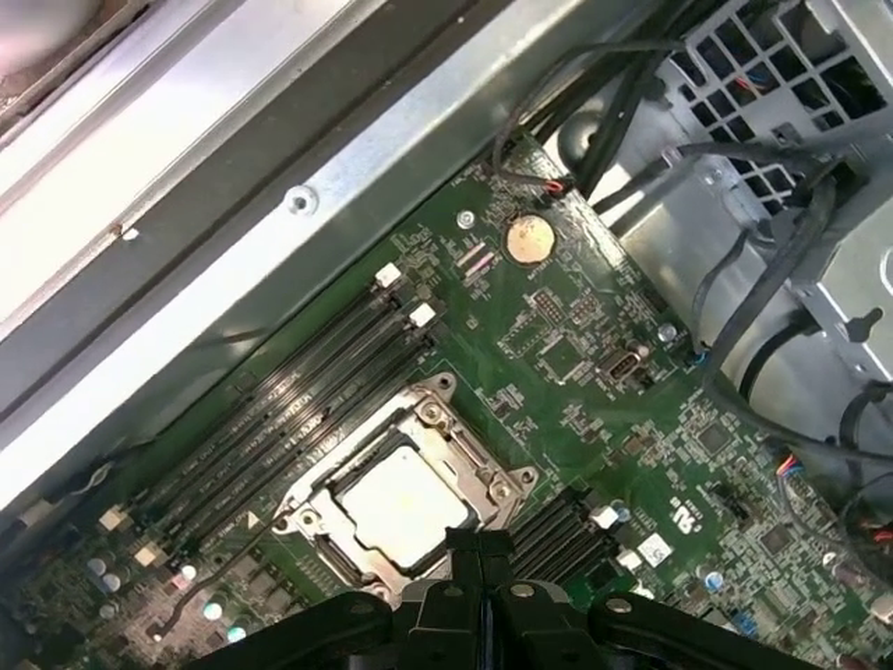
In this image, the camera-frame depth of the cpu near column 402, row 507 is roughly 237 mm.
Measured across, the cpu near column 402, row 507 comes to 45 mm.
